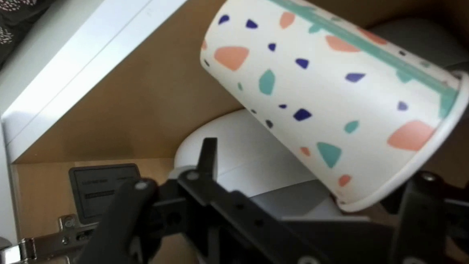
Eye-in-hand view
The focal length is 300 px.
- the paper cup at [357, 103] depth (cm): 12.2
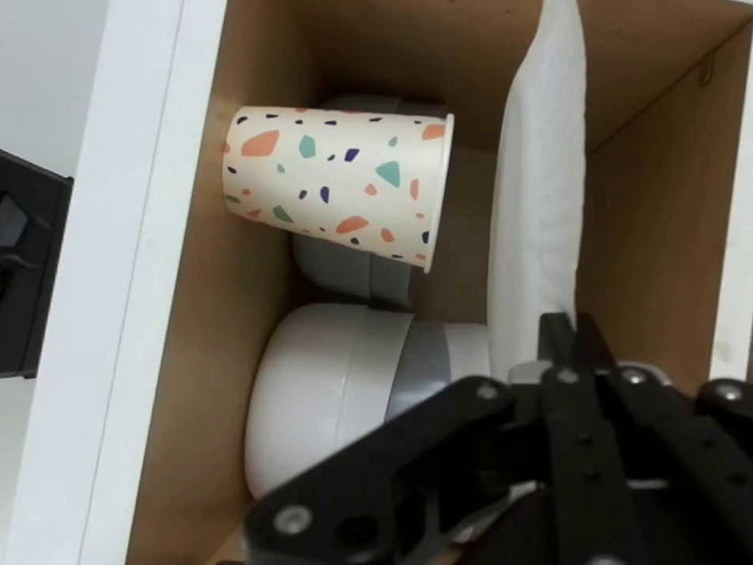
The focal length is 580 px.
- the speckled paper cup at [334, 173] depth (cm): 28.5
